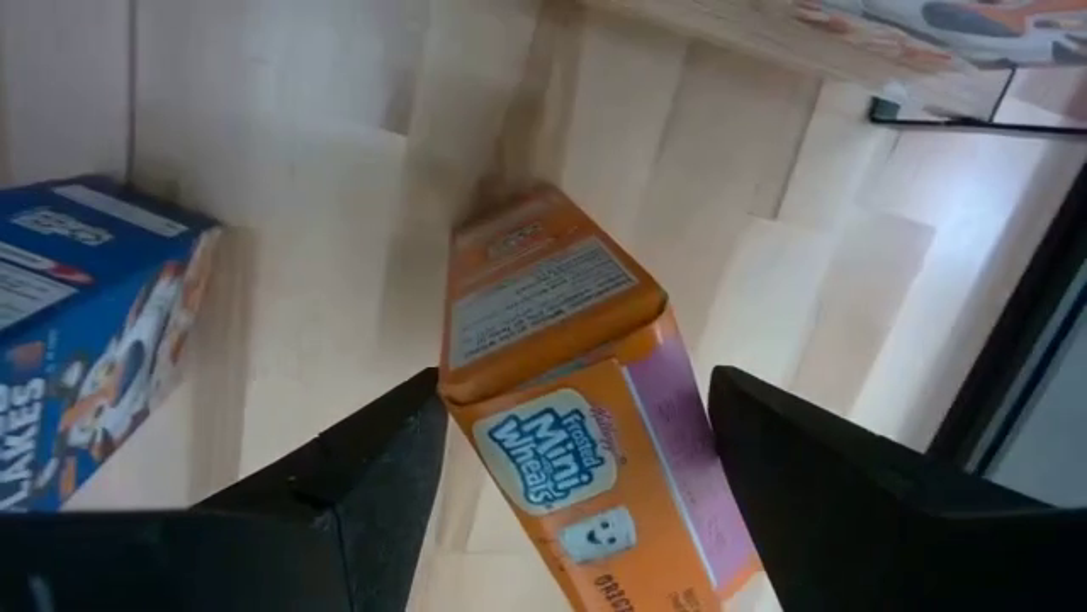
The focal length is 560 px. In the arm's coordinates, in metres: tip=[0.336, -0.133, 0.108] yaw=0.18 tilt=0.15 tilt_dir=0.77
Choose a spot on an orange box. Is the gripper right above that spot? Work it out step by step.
Orange box: at (568, 385)
Spot straight below the gripper: (594, 399)
Offset right in the image ≈ -0.008 m
Offset up in the image ≈ 0.010 m
Image right, in the arm's axes = (cos(yaw), sin(yaw)) = (cos(0.18), sin(0.18)) = (0.984, 0.179)
Image up, in the arm's axes = (-sin(yaw), cos(yaw)) = (-0.179, 0.984)
Move = offset right × image right + offset up × image up = -0.008 × (0.984, 0.179) + 0.010 × (-0.179, 0.984) = (-0.010, 0.008) m
Goal = tip + move = (0.336, -0.133) + (-0.010, 0.008) = (0.326, -0.125) m
Distance to move = √((-0.010)² + 0.008²) = 0.013 m
Lined up (within 0.02 m)? 0.013 < 0.02, so yes
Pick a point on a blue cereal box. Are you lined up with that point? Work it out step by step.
Blue cereal box: at (104, 252)
Spot straight below the gripper: (594, 399)
Offset right in the image ≈ -0.116 m
Offset up in the image ≈ 0.021 m
Image right, in the arm's axes = (cos(yaw), sin(yaw)) = (cos(0.18), sin(0.18)) = (0.984, 0.179)
Image up, in the arm's axes = (-sin(yaw), cos(yaw)) = (-0.179, 0.984)
Move = offset right × image right + offset up × image up = -0.116 × (0.984, 0.179) + 0.021 × (-0.179, 0.984) = (-0.118, 0.000) m
Goal = tip + move = (0.336, -0.133) + (-0.118, 0.000) = (0.218, -0.133) m
Distance to move = √((-0.118)² + 0.000²) = 0.118 m
Lined up (within 0.02 m)? 0.118 ≥ 0.02, so no
